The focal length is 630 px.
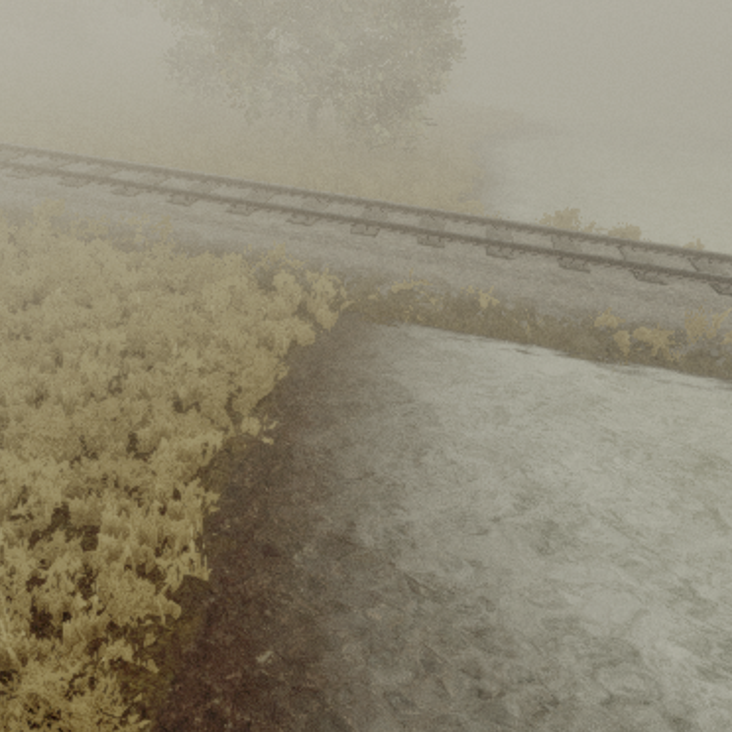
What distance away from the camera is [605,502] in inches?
324

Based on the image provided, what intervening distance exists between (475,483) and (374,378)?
7.80 ft

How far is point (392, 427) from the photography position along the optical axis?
28.4 ft

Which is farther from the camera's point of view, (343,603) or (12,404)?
(12,404)

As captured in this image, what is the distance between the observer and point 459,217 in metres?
14.8

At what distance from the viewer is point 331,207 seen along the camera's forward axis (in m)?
14.8

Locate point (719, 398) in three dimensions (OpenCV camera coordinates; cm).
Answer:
(560, 48, 1124)

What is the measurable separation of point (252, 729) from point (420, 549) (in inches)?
102

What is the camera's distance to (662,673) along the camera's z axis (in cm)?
623

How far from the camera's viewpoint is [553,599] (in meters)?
6.70

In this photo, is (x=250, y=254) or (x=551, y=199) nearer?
(x=250, y=254)

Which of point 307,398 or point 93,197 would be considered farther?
point 93,197

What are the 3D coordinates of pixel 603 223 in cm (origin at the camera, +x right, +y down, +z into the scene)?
(692, -433, 1993)

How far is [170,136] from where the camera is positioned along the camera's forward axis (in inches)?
823

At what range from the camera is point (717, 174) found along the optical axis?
2978cm

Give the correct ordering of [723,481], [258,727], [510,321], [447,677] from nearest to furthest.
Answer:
[258,727]
[447,677]
[723,481]
[510,321]

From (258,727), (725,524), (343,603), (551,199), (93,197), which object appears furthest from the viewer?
(551,199)

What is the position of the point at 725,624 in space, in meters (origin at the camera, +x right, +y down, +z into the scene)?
(3.44, 2.52, 6.94)

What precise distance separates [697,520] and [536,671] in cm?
352

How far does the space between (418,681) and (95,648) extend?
8.88 feet

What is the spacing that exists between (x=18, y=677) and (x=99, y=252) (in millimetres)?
8263

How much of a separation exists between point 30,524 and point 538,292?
9.51 metres
